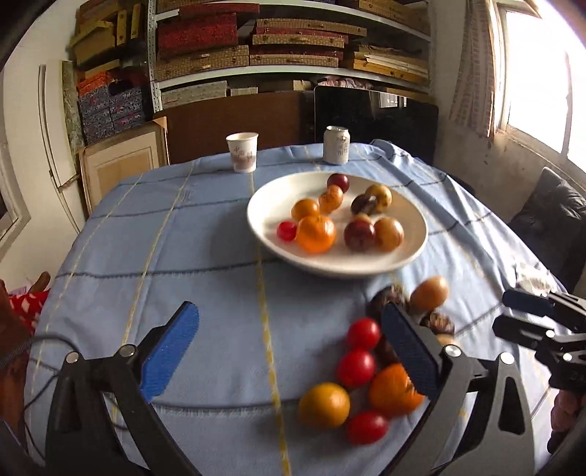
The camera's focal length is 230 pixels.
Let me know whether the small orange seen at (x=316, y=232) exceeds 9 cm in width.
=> no
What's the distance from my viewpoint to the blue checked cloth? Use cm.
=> 31.0
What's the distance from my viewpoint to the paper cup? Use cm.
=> 44.8
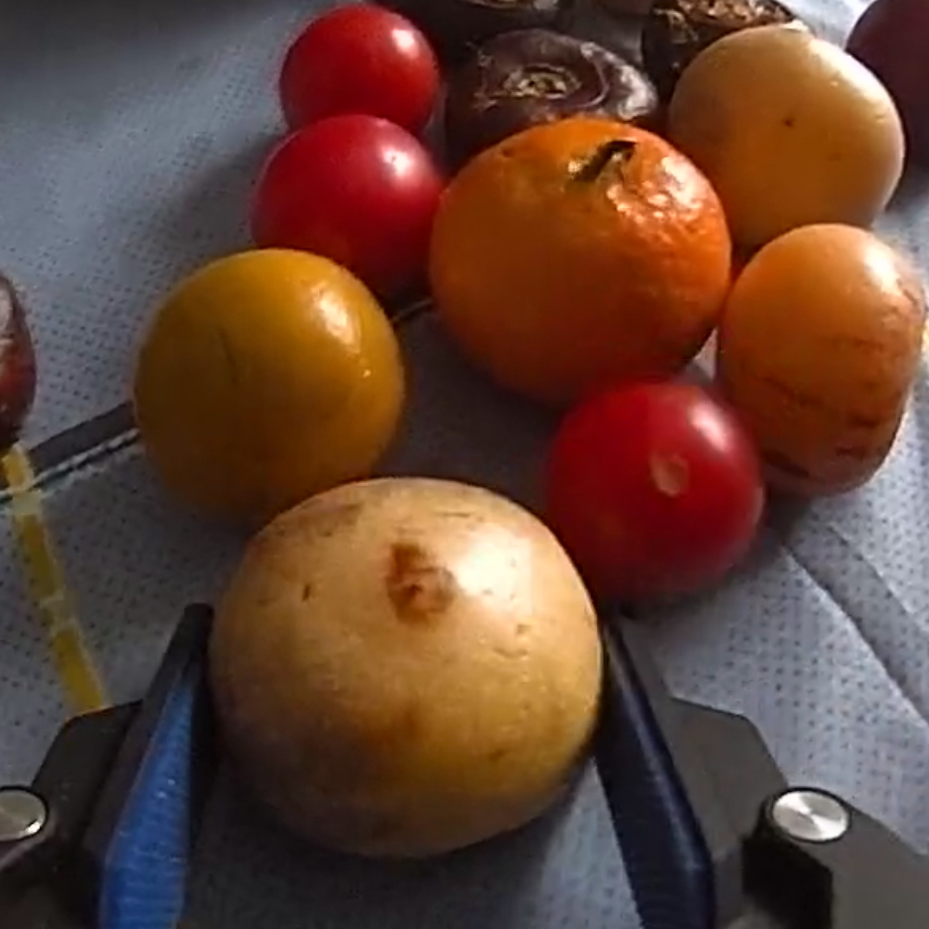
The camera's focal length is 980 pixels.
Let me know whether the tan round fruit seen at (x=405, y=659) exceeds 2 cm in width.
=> yes
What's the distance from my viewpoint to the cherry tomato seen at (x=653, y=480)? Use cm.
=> 11.4
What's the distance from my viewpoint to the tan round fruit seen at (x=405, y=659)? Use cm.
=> 9.3
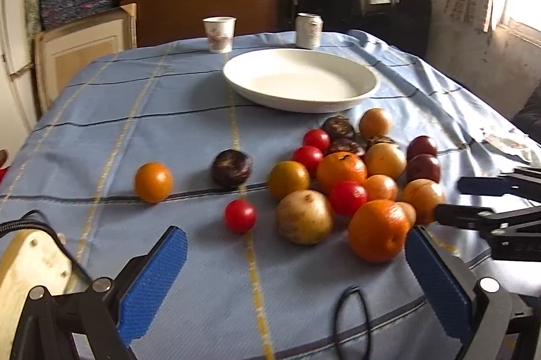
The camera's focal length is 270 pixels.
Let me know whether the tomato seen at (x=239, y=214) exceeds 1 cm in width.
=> yes
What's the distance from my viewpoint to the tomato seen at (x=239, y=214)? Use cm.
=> 20.2
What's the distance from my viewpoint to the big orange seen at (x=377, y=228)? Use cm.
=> 17.2
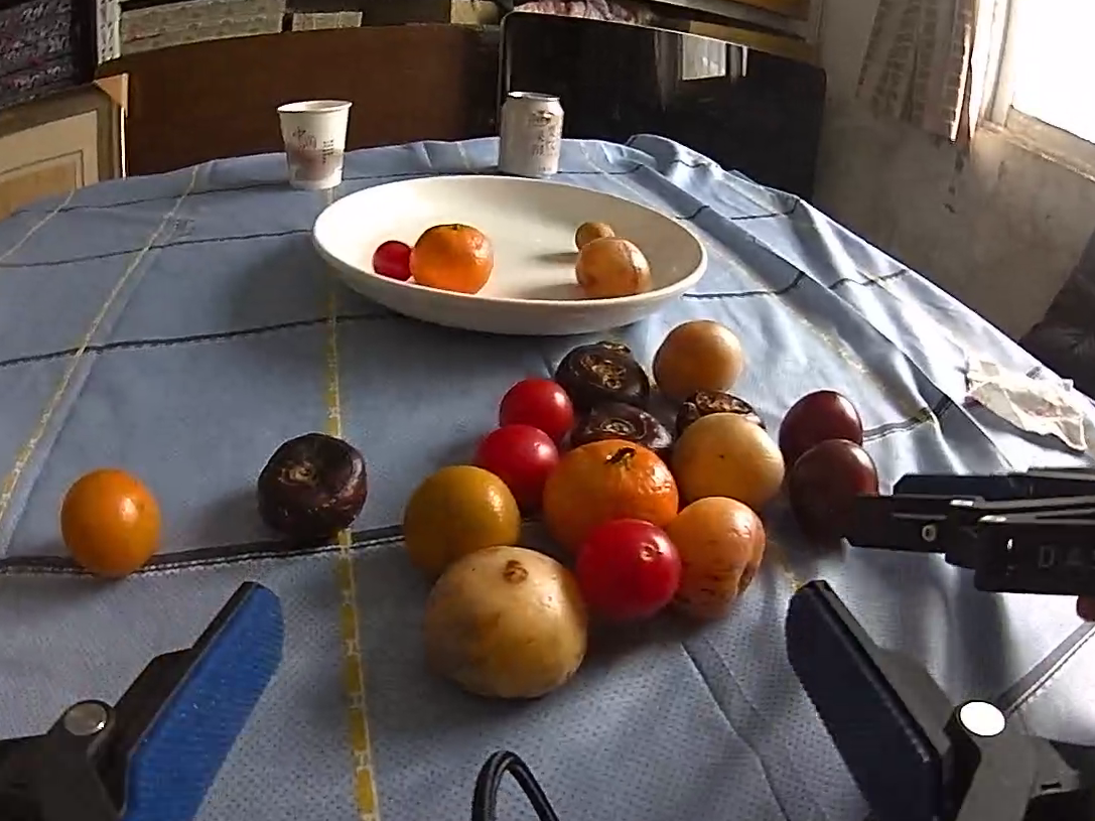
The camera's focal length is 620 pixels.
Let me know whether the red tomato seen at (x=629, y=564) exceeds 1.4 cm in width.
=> yes
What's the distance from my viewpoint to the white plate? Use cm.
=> 48.5
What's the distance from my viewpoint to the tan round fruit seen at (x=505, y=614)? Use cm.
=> 15.3
